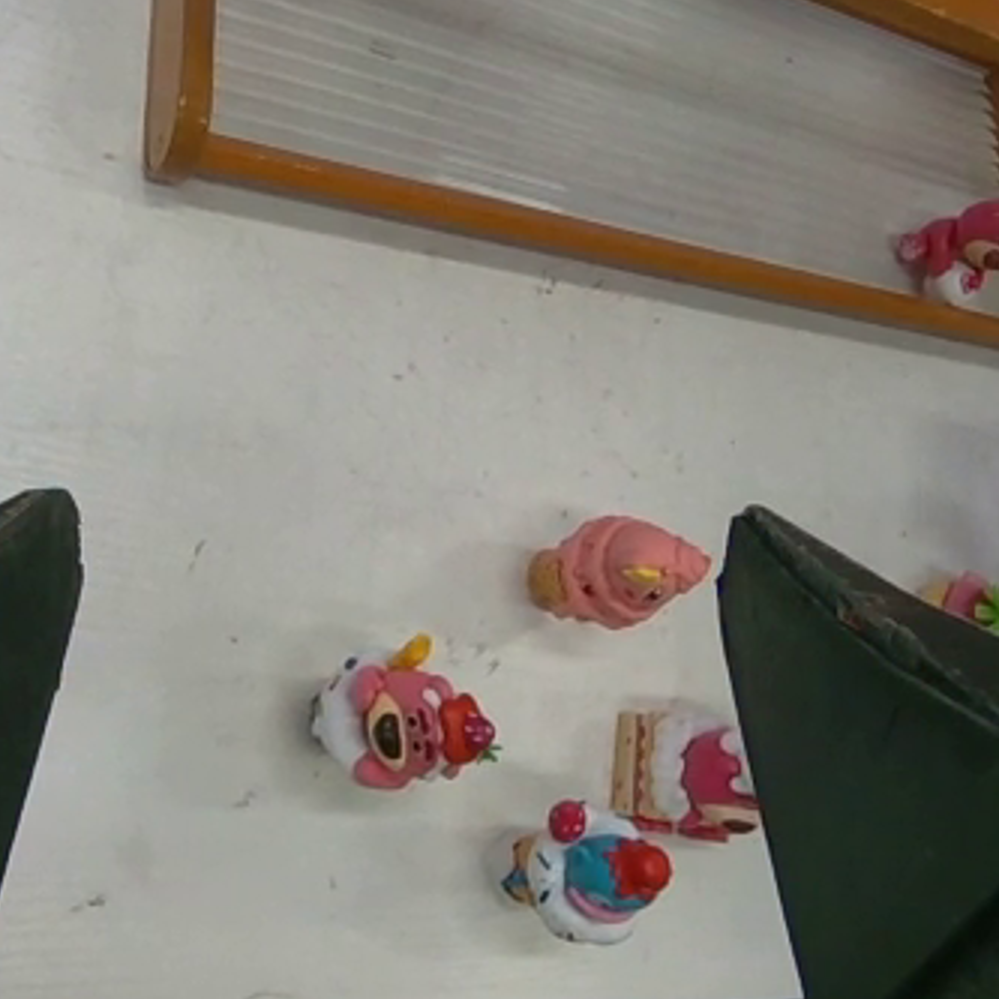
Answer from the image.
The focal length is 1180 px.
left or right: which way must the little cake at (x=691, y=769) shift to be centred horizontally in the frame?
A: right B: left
B
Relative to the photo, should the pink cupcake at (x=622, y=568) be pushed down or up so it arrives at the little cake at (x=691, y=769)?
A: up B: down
B
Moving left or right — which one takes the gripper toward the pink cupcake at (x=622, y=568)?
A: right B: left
A
